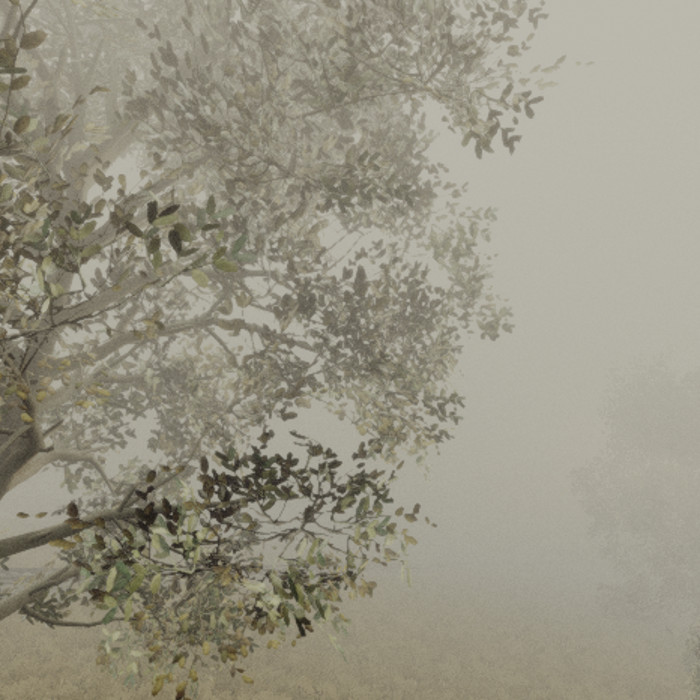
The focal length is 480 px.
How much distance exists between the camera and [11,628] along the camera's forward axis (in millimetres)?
16153

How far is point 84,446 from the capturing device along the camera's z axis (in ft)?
33.6

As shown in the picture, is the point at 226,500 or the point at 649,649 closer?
the point at 226,500

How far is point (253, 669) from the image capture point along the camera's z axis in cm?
1587

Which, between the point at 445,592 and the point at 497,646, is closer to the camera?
the point at 497,646

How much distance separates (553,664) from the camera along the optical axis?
70.1 feet

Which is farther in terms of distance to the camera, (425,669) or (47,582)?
(425,669)

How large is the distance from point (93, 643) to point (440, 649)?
41.5ft

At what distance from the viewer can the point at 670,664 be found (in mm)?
25275

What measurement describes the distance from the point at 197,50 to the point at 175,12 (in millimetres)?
1234

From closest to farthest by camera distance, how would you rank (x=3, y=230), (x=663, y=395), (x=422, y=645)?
(x=3, y=230) < (x=422, y=645) < (x=663, y=395)

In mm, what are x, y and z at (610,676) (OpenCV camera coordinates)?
(11035, 13537, 21046)

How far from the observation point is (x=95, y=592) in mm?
5714

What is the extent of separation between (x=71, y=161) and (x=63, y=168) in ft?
0.56

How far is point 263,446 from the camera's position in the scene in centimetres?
572

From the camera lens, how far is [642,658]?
24.5 meters

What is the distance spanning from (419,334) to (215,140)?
5130 mm

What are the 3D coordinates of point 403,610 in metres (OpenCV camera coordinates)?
(3.11, 14.22, 28.17)

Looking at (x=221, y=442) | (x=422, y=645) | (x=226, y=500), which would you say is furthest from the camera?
(x=422, y=645)

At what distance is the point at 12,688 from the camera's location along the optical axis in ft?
38.9
